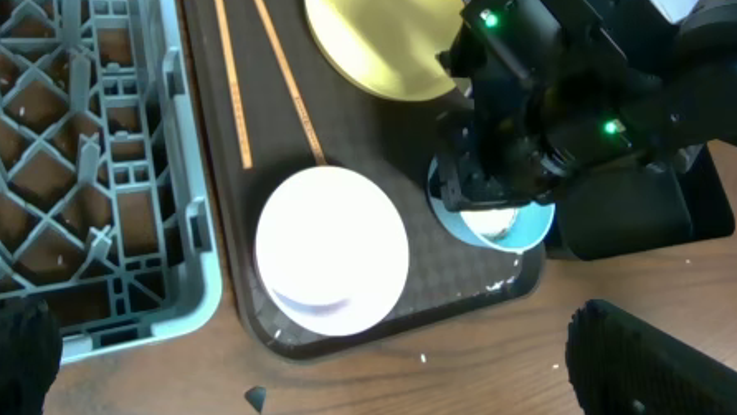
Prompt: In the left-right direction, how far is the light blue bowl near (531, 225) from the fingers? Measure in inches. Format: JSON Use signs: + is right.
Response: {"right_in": 7.9}

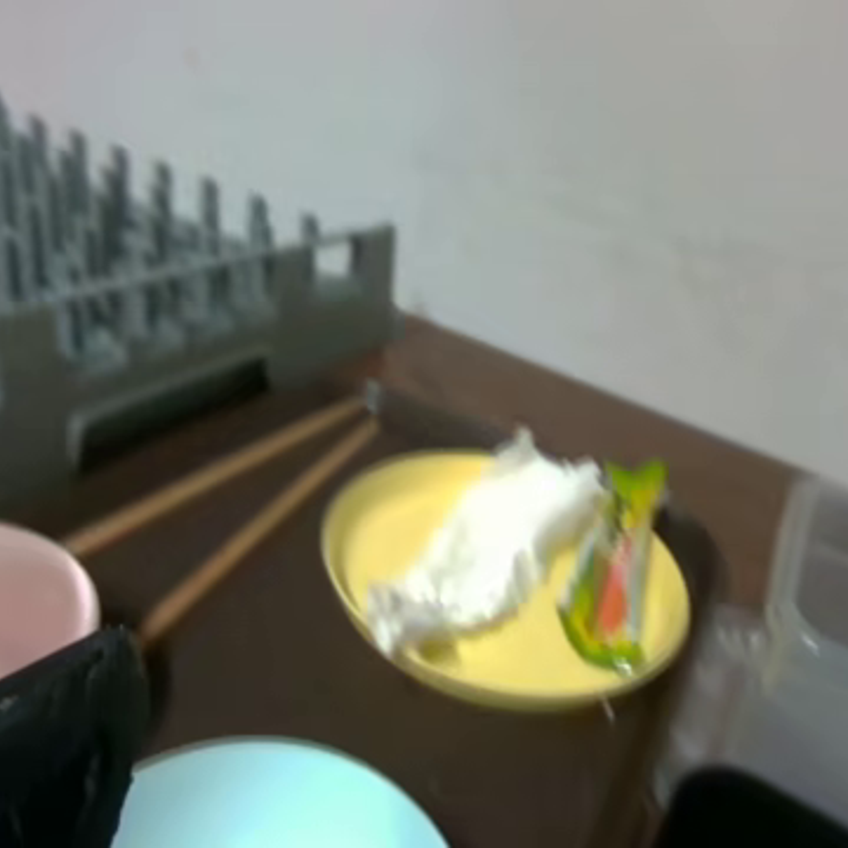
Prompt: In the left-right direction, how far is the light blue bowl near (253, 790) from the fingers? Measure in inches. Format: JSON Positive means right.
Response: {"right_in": -3.1}

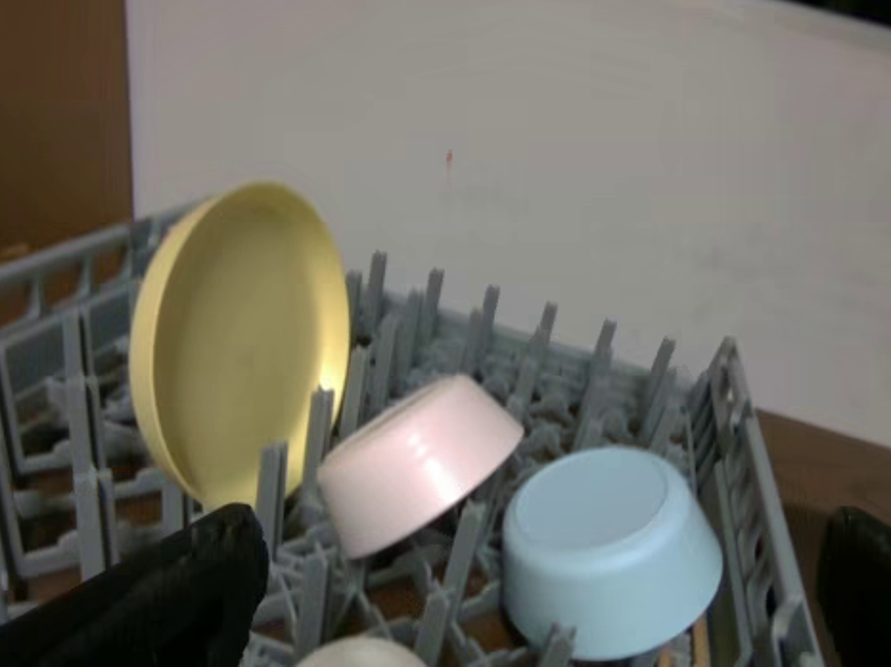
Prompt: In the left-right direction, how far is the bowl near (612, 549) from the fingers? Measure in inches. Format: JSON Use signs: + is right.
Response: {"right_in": 1.5}

